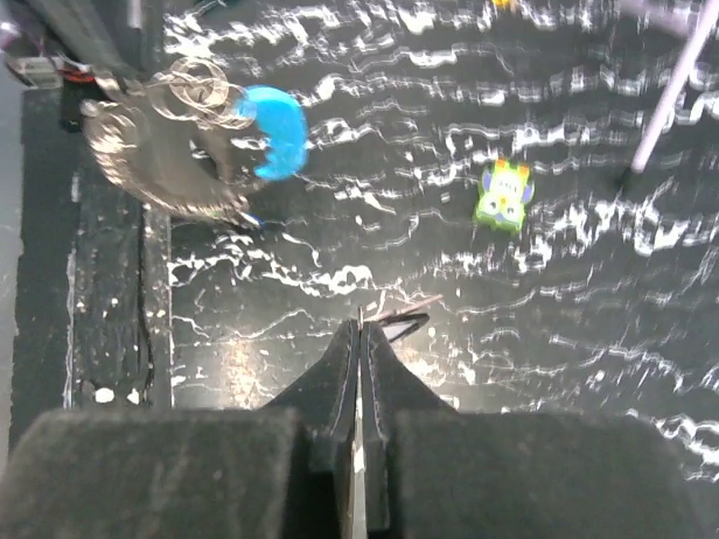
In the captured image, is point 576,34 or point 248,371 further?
point 576,34

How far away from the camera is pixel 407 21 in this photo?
533mm

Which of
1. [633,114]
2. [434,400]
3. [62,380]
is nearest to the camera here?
[434,400]

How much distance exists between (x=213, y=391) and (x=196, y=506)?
0.44 meters

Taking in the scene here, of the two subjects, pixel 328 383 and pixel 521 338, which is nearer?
pixel 328 383

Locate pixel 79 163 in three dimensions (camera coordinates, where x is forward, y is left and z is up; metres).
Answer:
(0.487, 0.298, 0.112)

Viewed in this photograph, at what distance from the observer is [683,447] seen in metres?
0.44

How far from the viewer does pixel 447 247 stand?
1.561ft

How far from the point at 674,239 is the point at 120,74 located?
528 millimetres

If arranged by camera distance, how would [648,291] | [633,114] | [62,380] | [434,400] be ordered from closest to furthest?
[434,400], [62,380], [648,291], [633,114]

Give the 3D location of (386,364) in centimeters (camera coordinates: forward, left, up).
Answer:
(10.4, -0.6, -2.2)

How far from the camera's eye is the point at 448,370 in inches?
17.69

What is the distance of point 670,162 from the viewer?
502 millimetres

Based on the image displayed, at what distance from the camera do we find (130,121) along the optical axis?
22.1cm

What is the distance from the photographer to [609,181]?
1.625 ft

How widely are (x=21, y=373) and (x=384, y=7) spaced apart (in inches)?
21.66

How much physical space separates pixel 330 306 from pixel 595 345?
27.1cm

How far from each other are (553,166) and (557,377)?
0.23m

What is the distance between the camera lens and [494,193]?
470 mm

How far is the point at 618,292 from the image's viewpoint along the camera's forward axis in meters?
0.47

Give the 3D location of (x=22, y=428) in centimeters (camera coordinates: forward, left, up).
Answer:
(42.9, 31.7, -15.0)

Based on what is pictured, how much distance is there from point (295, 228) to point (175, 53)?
251 mm

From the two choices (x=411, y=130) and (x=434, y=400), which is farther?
(x=411, y=130)
